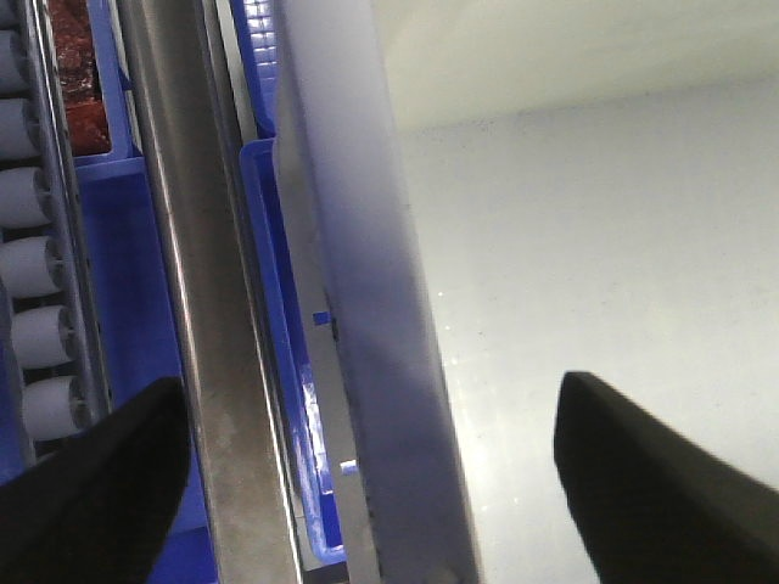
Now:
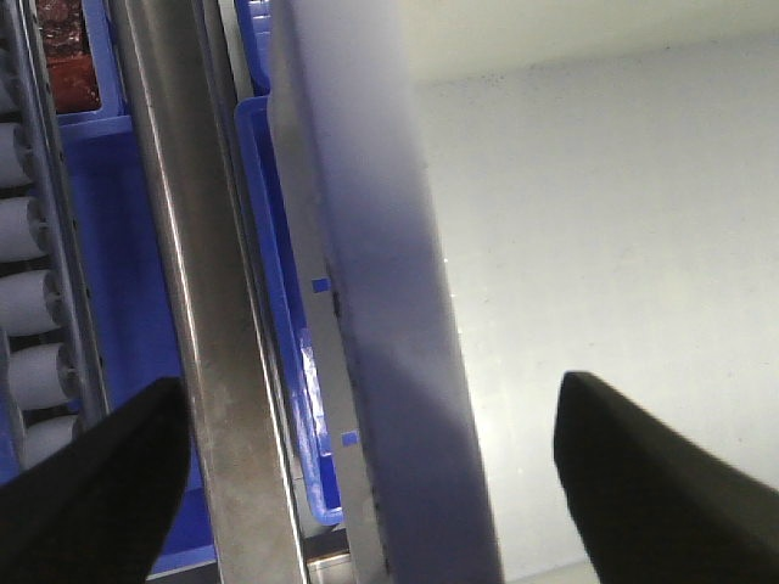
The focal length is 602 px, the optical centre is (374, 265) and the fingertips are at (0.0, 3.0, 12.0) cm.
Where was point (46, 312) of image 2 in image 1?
[60, 345]
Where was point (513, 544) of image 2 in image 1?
[509, 573]
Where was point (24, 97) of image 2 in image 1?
[45, 143]
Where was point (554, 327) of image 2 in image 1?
[546, 358]
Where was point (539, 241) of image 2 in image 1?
[530, 276]
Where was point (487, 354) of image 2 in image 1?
[482, 384]
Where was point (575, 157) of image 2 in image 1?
[562, 196]
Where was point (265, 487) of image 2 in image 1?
[267, 515]
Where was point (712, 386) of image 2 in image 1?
[701, 416]
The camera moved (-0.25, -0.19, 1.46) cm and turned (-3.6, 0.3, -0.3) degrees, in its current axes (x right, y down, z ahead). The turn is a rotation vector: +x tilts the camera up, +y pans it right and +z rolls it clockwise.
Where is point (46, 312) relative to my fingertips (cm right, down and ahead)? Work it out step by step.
In image 1: (60, 345)
Lens distortion: small, but the point shifts too little to triangulate reliably
Depth ≈ 28.4 cm
Right of the camera ≈ -15.3 cm
Down from the camera ≈ 2.2 cm
Offset = (right, down, depth) − fingertips = (-15.3, 2.2, 28.4) − (0.0, 3.0, 12.0) = (-15.3, -0.8, 16.4) cm
Would the fingertips close on that exact spot? no
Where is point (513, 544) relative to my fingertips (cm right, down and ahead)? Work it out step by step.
In image 1: (509, 573)
Lens distortion: small
Without the rotation = (509, 573) rotated by (3.6, -0.3, 0.3) degrees = (500, 527)
Shift in y = 527 − 544 = -17 px
Pixels from centre = 527 − 265 = 262 px
Depth = (focal length × move down − pixels from centre × move ahead) / shift = (602 × (-0.19) − 262 × 1.46) / (-17) = (-114.38 − 382.52) / (-17) = -496.9 / (-17) = 29.2 cm
Right of the camera = (x − centre x) × depth / focal length = (513 − 374) × 29.2 / 602 = 6.7 cm
Down from the camera = (y − centre y) × depth / focal length = (544 − 265) × 29.2 / 602 = 13.5 cm
Offset = (right, down, depth) − fingertips = (6.7, 13.5, 29.2) − (0.0, 3.0, 12.0) = (6.7, 10.5, 17.2) cm
Would the fingertips close on that exact spot? no
